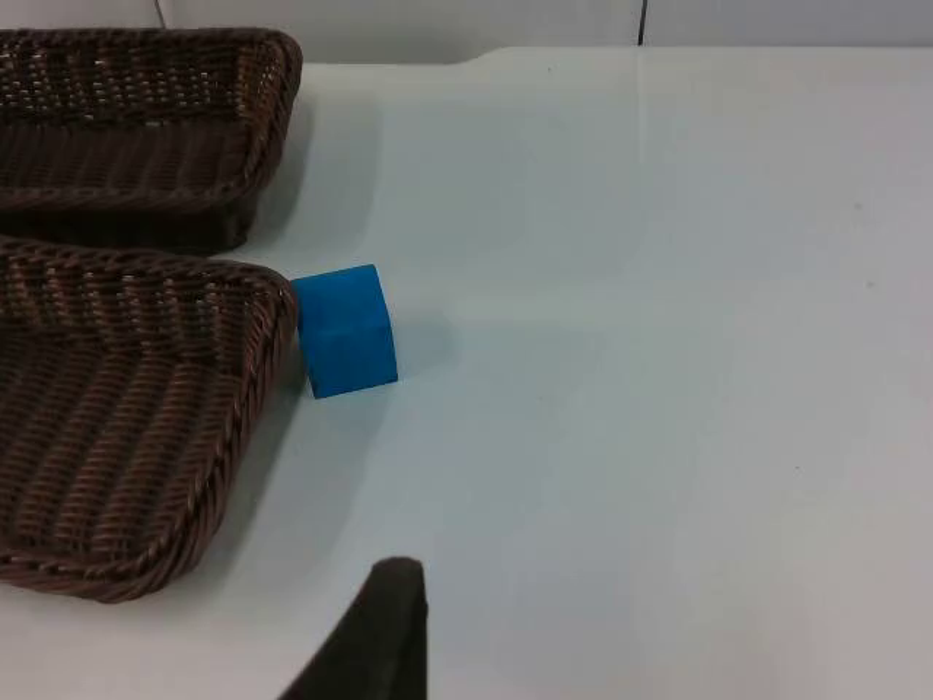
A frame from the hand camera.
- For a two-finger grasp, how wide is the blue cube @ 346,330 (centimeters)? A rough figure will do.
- approx. 5 cm
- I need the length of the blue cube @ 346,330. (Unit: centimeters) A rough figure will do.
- approx. 7 cm
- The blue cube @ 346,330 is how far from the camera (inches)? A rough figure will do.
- approx. 18 in
